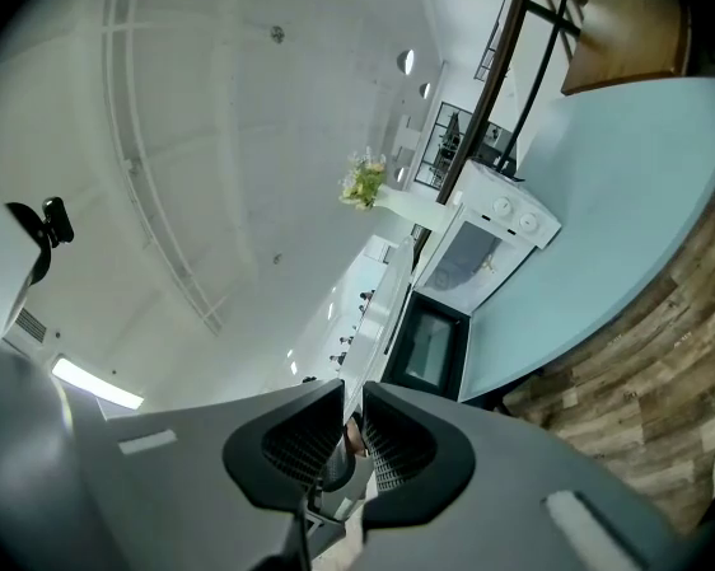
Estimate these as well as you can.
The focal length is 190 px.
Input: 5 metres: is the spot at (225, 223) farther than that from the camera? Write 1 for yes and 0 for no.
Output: 0
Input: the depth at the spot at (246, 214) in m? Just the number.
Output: 2.72
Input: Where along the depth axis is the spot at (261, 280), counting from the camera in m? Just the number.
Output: 3.73
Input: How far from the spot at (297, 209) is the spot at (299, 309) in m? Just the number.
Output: 2.03
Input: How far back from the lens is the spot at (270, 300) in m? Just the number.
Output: 3.64
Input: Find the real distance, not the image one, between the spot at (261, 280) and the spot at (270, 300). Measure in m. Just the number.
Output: 0.48
